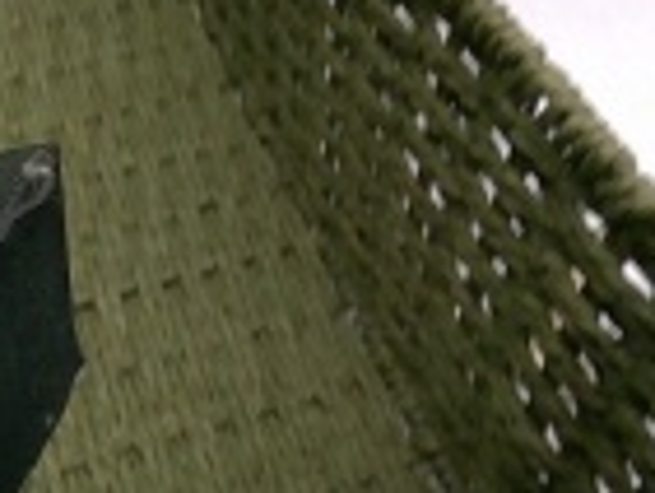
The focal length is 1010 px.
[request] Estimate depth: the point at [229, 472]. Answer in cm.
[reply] I'd say 24.1 cm.
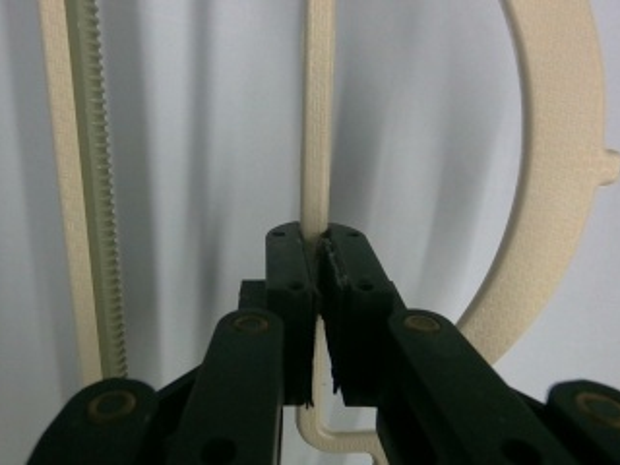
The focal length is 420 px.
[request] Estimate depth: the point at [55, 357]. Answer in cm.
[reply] I'd say 13.0 cm.
